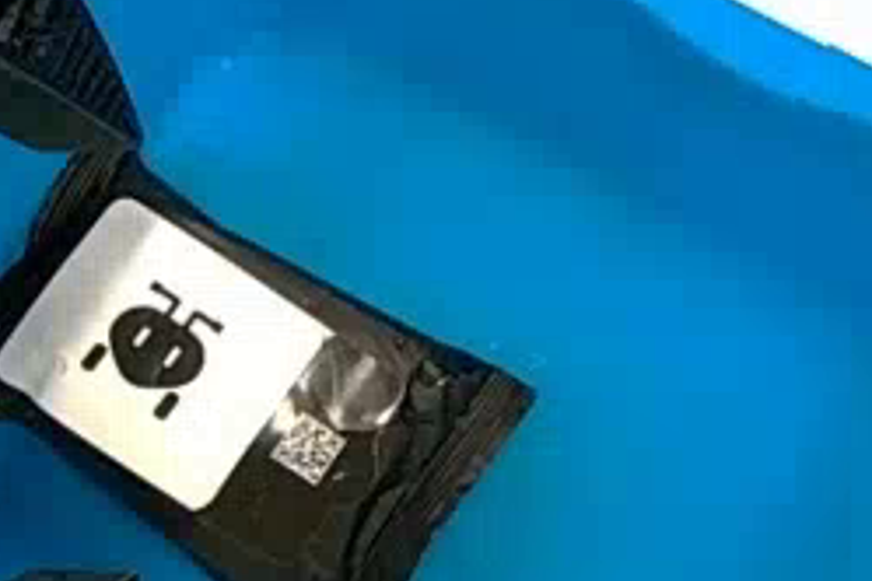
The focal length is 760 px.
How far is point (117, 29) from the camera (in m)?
0.194
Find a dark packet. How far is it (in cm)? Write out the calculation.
Location: (288, 425)
Opposite edges: (16, 262), (430, 538)
Apparent size = √((430 - 16)² + (538 - 262)²) = 498 px
Actual size ≈ 12.9 cm
Distance from the camera = focal length × actual size / apparent size = 760 × 12.9 / 498 = 19.7 cm
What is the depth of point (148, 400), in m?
0.186
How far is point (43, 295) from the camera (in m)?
0.190
